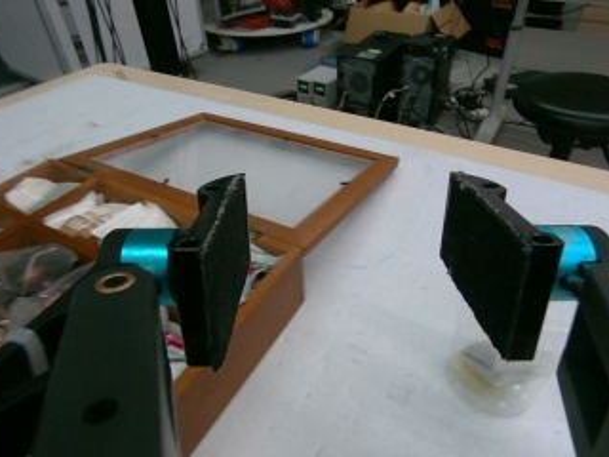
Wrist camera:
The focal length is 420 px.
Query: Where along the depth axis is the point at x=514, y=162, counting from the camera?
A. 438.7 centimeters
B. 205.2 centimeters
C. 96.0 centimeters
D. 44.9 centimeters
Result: D
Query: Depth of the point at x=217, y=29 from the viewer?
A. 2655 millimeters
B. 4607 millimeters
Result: A
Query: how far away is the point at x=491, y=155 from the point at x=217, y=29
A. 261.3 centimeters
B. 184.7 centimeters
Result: A
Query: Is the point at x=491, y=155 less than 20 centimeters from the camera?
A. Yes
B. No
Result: B
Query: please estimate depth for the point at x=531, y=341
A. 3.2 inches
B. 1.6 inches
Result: A
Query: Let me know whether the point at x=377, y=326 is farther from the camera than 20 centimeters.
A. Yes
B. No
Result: A
